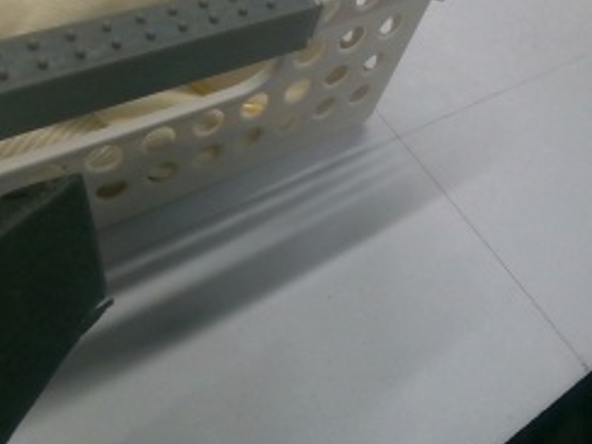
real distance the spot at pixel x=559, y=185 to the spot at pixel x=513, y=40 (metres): 0.084
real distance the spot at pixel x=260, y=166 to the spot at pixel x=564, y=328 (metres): 0.120
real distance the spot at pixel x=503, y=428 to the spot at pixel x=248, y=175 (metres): 0.117
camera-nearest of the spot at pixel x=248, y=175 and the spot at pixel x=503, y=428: spot at pixel x=503, y=428
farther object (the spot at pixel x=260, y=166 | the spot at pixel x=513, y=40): spot at pixel x=513, y=40
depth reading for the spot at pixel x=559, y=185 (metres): 0.208
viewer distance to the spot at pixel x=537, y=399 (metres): 0.160
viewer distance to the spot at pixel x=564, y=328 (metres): 0.175
